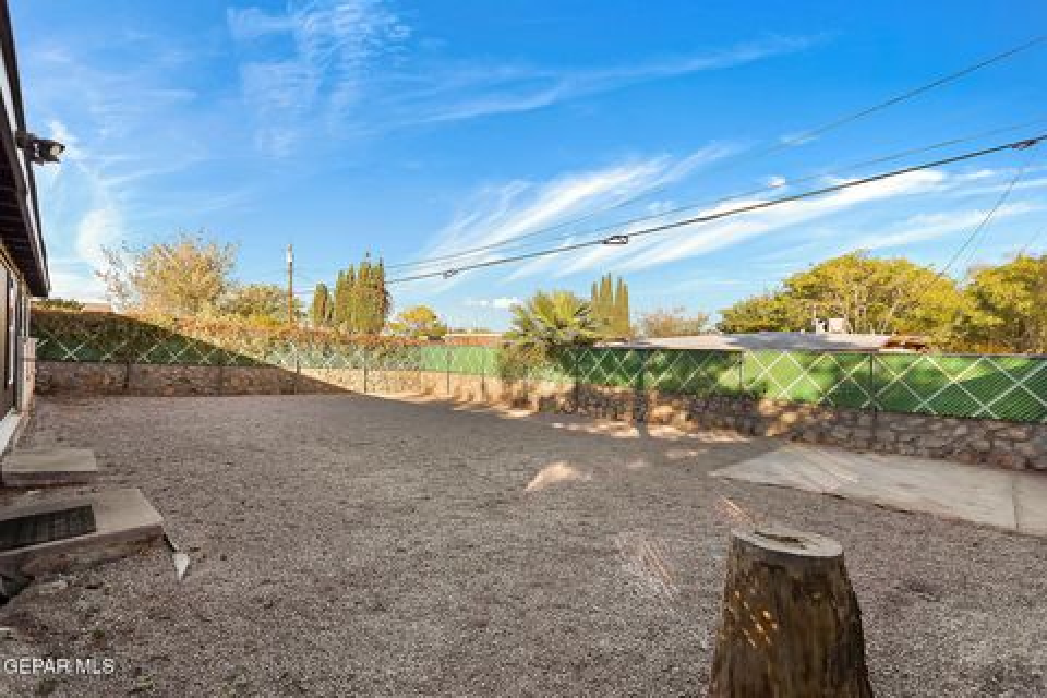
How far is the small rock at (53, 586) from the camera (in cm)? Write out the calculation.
Opposite edges: (39, 590), (68, 582)
Actual size ≈ 17.0 cm
Size in the image = √((68 - 39)² + (590 - 582)²) = 30 px
Focal length ≈ 490 px
Depth = focal length × actual size / size in the image = 490 × 17.0 / 30 = 277.7 cm
